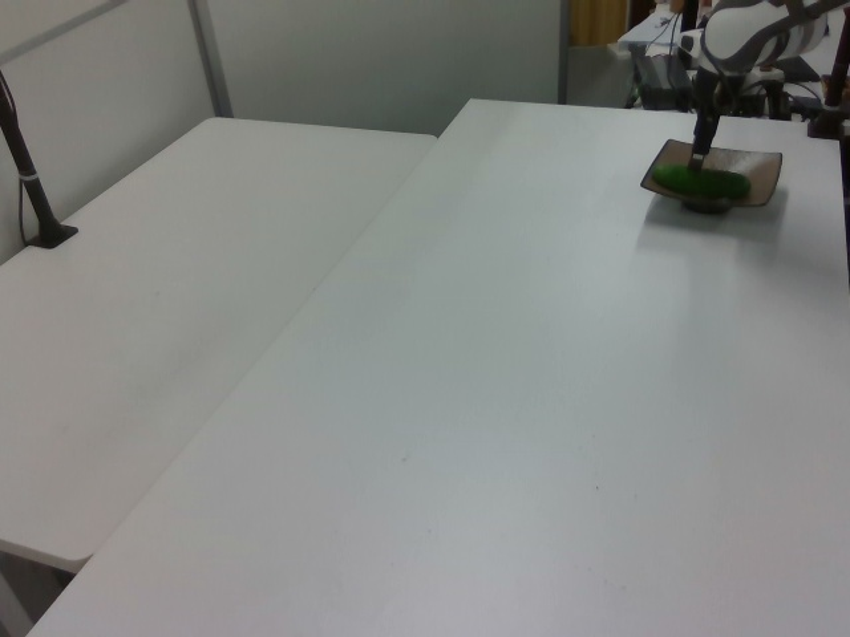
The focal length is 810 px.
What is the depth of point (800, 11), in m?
1.030
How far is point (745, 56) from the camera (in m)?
1.116
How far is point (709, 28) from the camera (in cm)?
113.8
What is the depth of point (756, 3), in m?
1.076
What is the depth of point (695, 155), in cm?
135.2
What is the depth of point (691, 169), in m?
1.371
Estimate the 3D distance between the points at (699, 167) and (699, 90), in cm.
12.7
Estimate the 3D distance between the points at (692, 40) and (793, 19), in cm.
27.0
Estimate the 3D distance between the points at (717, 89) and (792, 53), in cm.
14.4
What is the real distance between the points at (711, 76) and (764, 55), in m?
0.168
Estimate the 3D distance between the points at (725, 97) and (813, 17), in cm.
26.9
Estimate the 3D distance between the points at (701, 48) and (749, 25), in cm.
19.2
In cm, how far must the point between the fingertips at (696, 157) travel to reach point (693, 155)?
5.7
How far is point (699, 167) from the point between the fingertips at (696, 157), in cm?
5.8
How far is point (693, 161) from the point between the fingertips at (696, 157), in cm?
6.1
